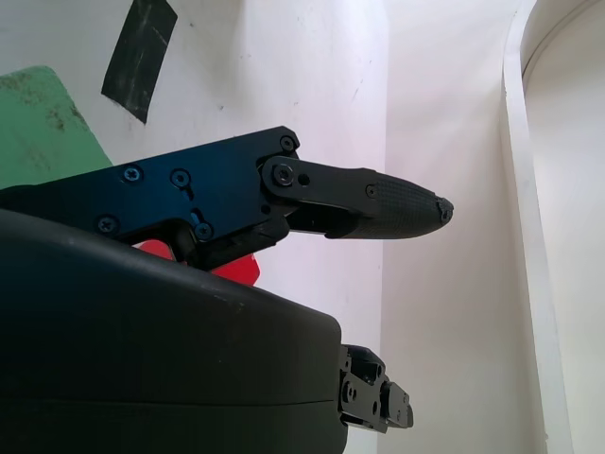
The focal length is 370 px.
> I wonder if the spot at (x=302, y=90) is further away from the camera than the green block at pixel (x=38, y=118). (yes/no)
Yes
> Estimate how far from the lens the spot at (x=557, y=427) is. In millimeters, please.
It's 446 mm away.
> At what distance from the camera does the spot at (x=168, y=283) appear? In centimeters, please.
It's 6.0 cm away.
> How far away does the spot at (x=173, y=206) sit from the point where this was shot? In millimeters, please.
80 mm from the camera.
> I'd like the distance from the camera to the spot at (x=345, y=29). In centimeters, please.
It's roughly 56.4 cm from the lens.
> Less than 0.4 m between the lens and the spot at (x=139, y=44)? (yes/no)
Yes
